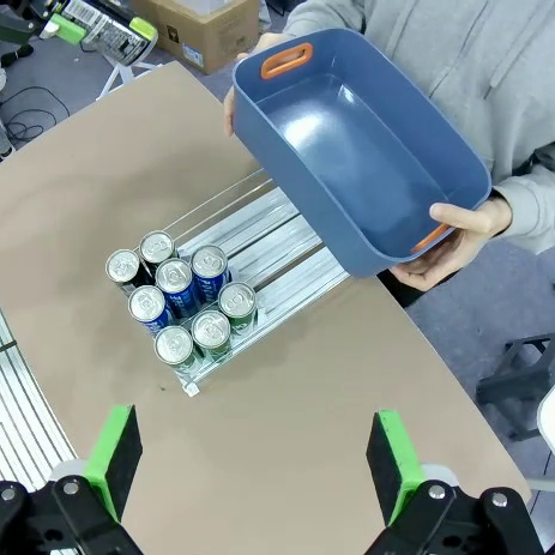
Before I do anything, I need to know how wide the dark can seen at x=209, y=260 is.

1.8in

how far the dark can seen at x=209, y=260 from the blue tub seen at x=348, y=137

10.2in

